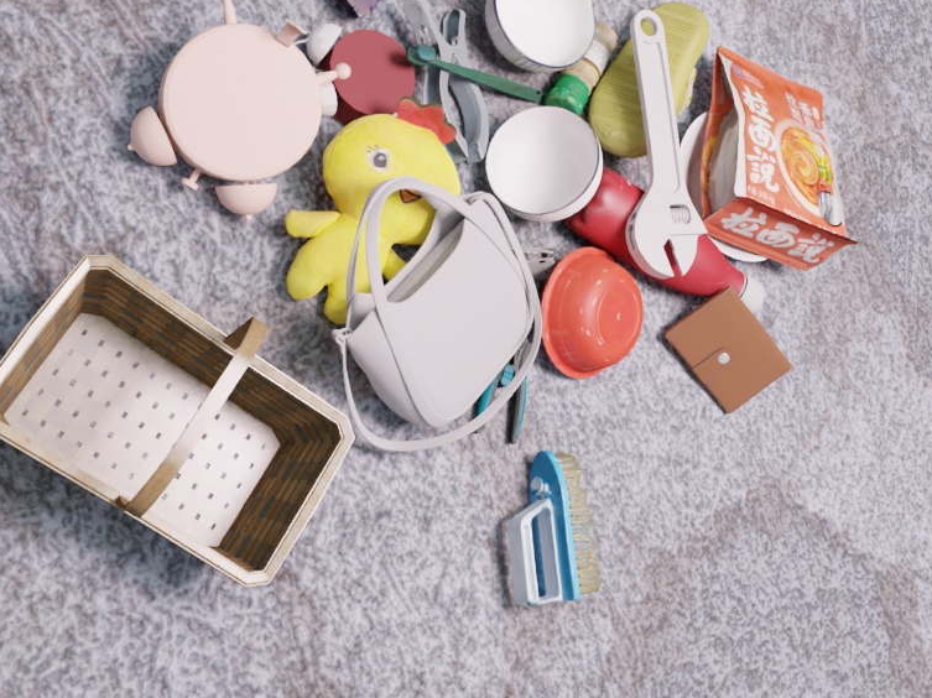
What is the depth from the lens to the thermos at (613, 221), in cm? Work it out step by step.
Opposite edges: (594, 194), (759, 310)
Actual span parallel to the image plane ≈ 20.9 cm
Span in pixels = √((759 - 594)² + (310 - 194)²) = 202 px
Focal length ≈ 1140 px
Depth = focal length · actual span / span in pixels = 1140 · 20.9 / 202 = 118.0 cm
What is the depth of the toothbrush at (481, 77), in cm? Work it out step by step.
Opposite edges: (407, 50), (541, 95)
Actual span parallel to the image plane ≈ 13.6 cm
Span in pixels = √((541 - 407)² + (95 - 50)²) = 141 px
Depth = focal length · actual span / span in pixels = 1140 · 13.6 / 141 = 110.0 cm
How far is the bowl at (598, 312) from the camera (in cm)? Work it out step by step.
Opposite edges: (590, 246), (590, 377)
Actual span parallel to the image plane ≈ 12.7 cm
Span in pixels = 377 - 246 = 131 px
Depth = focal length · actual span / span in pixels = 1140 · 12.7 / 131 = 110.5 cm
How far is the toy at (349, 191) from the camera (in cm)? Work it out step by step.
Opposite edges: (426, 127), (294, 301)
Actual span parallel to the image plane ≈ 19.3 cm
Span in pixels = √((426 - 294)² + (301 - 127)²) = 218 px
Depth = focal length · actual span / span in pixels = 1140 · 19.3 / 218 = 100.9 cm
